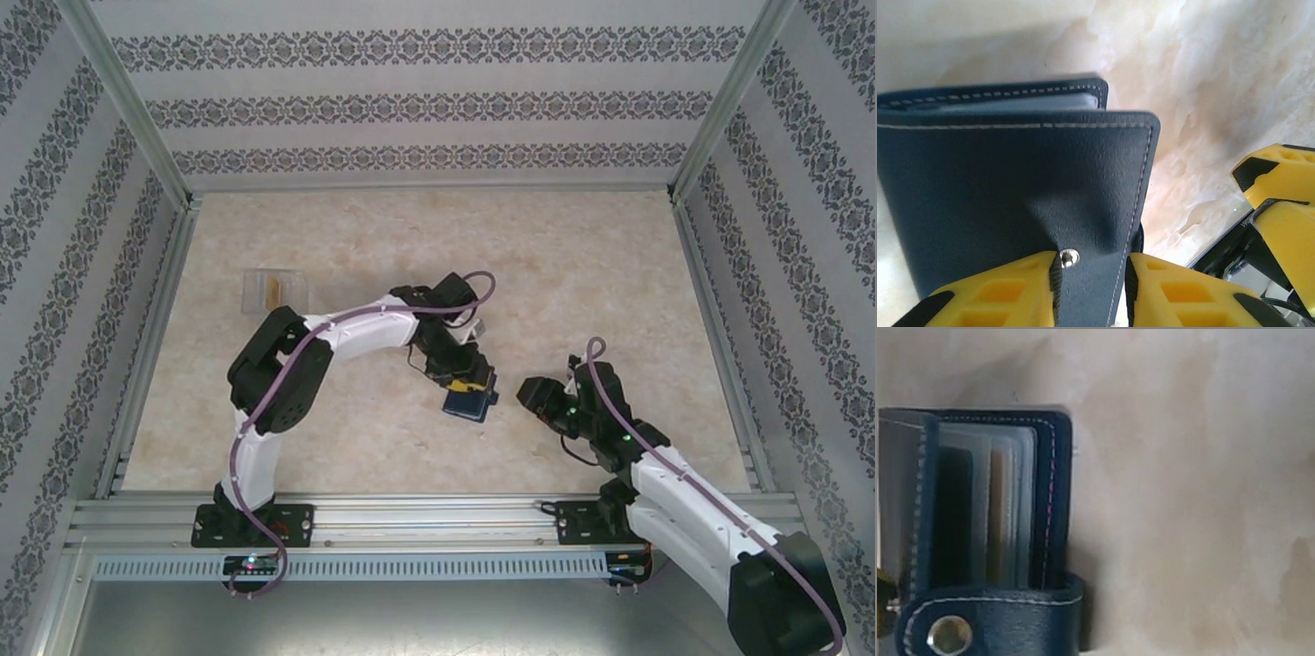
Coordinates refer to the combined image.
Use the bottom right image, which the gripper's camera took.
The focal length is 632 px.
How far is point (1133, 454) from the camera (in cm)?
14.9
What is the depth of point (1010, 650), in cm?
14.8
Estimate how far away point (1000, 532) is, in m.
0.162
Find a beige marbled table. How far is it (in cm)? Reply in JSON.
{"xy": [1301, 390], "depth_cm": 11.8}
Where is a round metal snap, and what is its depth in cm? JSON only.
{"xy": [952, 632], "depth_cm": 14.8}
